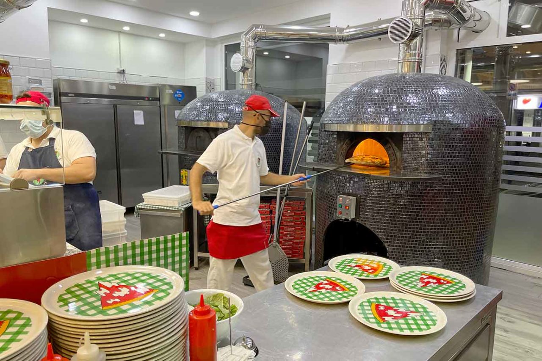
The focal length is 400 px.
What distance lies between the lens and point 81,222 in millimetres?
2420

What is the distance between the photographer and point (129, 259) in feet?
3.57

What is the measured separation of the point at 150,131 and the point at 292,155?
9.09ft

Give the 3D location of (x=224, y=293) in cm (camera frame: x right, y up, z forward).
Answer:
(-15, -38, 132)

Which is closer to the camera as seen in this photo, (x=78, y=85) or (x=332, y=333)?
(x=332, y=333)

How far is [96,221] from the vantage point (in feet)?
8.16

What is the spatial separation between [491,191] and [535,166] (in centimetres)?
112

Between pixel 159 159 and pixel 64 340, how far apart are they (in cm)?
550

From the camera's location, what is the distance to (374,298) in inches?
56.6

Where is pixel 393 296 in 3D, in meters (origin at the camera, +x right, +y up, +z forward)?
(0.45, -0.43, 1.45)

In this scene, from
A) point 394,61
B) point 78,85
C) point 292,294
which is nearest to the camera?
point 292,294

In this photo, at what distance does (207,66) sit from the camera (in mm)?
6473

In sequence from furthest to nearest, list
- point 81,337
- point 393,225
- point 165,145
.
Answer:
point 165,145 > point 393,225 > point 81,337

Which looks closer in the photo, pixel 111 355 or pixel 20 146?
pixel 111 355

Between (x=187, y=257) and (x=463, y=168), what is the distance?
86.8 inches

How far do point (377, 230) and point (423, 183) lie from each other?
457 millimetres

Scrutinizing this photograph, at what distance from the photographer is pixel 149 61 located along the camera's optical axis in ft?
20.7

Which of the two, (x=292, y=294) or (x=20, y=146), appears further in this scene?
(x=292, y=294)

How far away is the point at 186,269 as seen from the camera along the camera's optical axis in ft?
3.96

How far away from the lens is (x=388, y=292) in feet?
4.83

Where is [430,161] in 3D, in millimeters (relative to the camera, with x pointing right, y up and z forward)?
(1078, 126, 2680)

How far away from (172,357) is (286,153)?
324cm

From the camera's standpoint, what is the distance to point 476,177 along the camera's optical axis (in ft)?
9.06
